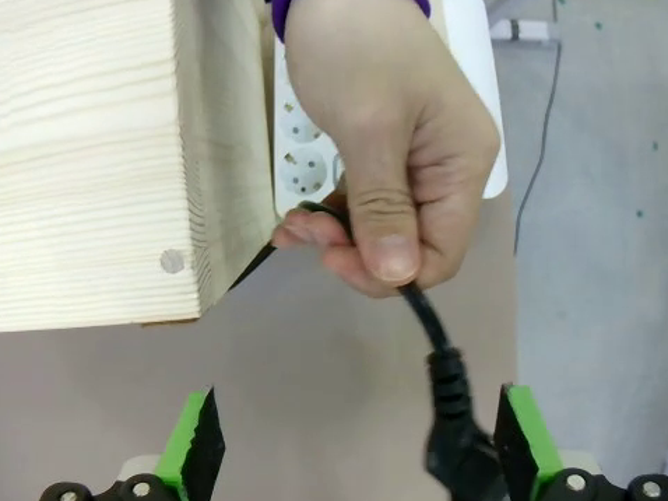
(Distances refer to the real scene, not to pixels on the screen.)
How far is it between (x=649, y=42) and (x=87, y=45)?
68.84 inches

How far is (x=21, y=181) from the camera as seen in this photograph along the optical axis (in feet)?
0.50

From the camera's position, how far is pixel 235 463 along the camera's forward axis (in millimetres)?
532

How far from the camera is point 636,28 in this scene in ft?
4.38

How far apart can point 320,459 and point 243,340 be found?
0.529ft

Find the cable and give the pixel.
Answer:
[449,386]

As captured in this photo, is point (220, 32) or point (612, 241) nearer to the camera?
point (220, 32)

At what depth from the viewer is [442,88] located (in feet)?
0.59

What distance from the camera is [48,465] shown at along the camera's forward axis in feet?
1.75

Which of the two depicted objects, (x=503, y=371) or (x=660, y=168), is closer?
(x=503, y=371)

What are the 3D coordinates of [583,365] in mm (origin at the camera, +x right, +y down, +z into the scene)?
(814, 374, 1487)

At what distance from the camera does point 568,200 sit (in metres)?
1.41

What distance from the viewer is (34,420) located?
0.52 m

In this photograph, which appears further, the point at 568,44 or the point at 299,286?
the point at 568,44

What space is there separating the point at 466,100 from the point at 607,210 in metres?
1.47

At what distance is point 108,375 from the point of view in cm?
51.5

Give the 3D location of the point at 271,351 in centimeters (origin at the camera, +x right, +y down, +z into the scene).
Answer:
(-6.4, 10.4, 51.3)

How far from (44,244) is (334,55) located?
0.394 ft
